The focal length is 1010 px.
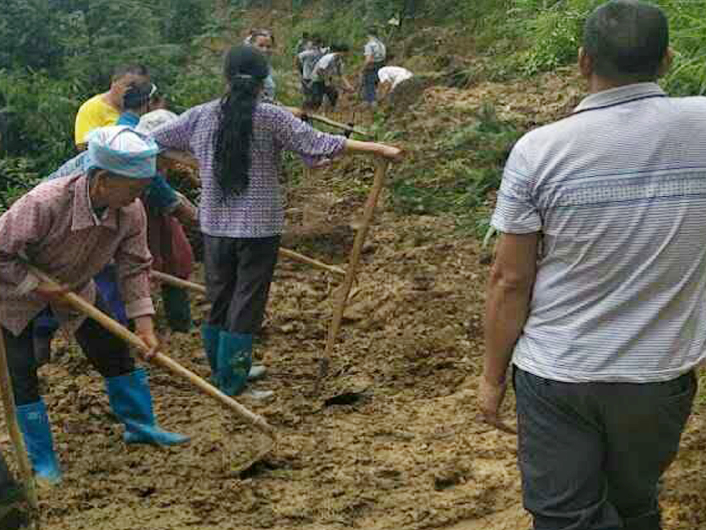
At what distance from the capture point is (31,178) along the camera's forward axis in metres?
8.97

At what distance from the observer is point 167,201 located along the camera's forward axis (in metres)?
5.92

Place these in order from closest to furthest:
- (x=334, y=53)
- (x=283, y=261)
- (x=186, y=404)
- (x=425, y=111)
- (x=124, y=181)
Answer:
(x=124, y=181), (x=186, y=404), (x=283, y=261), (x=425, y=111), (x=334, y=53)

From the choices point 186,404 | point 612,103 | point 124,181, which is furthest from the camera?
point 186,404

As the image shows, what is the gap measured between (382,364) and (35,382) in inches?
93.3

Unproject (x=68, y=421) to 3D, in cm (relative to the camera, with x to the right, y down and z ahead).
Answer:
(-153, 84, 540)

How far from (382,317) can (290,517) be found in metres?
2.94

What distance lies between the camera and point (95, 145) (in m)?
4.10

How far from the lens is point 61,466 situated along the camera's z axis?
15.6ft

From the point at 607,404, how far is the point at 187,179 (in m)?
6.48

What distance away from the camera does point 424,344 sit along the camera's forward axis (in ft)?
20.7

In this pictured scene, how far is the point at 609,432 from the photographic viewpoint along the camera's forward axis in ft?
8.49

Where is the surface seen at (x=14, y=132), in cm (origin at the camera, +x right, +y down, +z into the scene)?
(-329, -128, 974)

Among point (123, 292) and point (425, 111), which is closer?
point (123, 292)

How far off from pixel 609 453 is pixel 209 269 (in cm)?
332

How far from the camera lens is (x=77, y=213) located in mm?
4210

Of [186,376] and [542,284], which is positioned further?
[186,376]

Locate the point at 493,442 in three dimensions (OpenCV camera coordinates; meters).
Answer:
(0.66, 0.83, 4.79)

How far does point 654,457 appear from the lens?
2.64 meters

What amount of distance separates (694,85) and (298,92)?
11.4 m

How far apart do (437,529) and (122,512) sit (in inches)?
52.3

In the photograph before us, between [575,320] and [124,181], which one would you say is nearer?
[575,320]

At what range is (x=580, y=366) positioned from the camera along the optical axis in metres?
2.54
